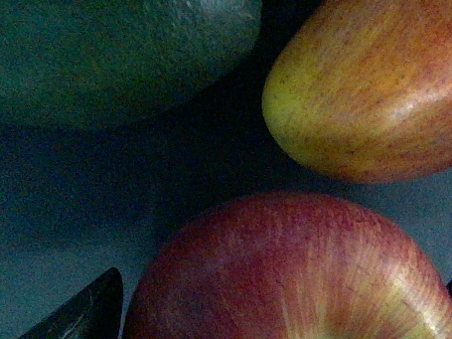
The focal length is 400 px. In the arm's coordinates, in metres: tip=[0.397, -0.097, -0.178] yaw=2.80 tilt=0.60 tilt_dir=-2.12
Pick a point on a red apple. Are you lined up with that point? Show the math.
Red apple: pixel (282, 292)
Spot straight below the gripper: (283, 285)
Error right in the image ≈ -0.008 m
Error up in the image ≈ 0.004 m
Image right, in the arm's axes = (cos(yaw), sin(yaw)) = (cos(2.80), sin(2.80)) = (-0.942, 0.335)
Image up, in the arm's axes = (-sin(yaw), cos(yaw)) = (-0.335, -0.942)
Move = error right · image right + error up · image up = -0.008 · (-0.942, 0.335) + 0.004 · (-0.335, -0.942) = (0.006, -0.006) m
New position = tip + move = (0.397, -0.097) + (0.006, -0.006) = (0.403, -0.103) m
Distance to move = √(0.006² + (-0.006)²) = 0.008 m
Lined up (within 0.02 m)? 0.008 < 0.02, so yes
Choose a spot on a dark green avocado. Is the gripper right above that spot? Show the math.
Dark green avocado: pixel (83, 33)
Spot straight below the gripper: (283, 285)
Error right in the image ≈ -0.046 m
Error up in the image ≈ 0.054 m
Image right, in the arm's axes = (cos(yaw), sin(yaw)) = (cos(2.80), sin(2.80)) = (-0.942, 0.335)
Image up, in the arm's axes = (-sin(yaw), cos(yaw)) = (-0.335, -0.942)
Move = error right · image right + error up · image up = -0.046 · (-0.942, 0.335) + 0.054 · (-0.335, -0.942) = (0.025, -0.066) m
New position = tip + move = (0.397, -0.097) + (0.025, -0.066) = (0.422, -0.163) m
Distance to move = √(0.025² + (-0.066)²) = 0.071 m
Lined up (within 0.02 m)? 0.071 ≥ 0.02, so no
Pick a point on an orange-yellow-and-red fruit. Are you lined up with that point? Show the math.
Orange-yellow-and-red fruit: pixel (432, 63)
Spot straight below the gripper: (283, 285)
Error right in the image ≈ 0.026 m
Error up in the image ≈ 0.050 m
Image right, in the arm's axes = (cos(yaw), sin(yaw)) = (cos(2.80), sin(2.80)) = (-0.942, 0.335)
Image up, in the arm's axes = (-sin(yaw), cos(yaw)) = (-0.335, -0.942)
Move = error right · image right + error up · image up = 0.026 · (-0.942, 0.335) + 0.050 · (-0.335, -0.942) = (-0.041, -0.038) m
New position = tip + move = (0.397, -0.097) + (-0.041, -0.038) = (0.356, -0.135) m
Distance to move = √((-0.041)² + (-0.038)²) = 0.056 m
Lined up (within 0.02 m)? 0.056 ≥ 0.02, so no
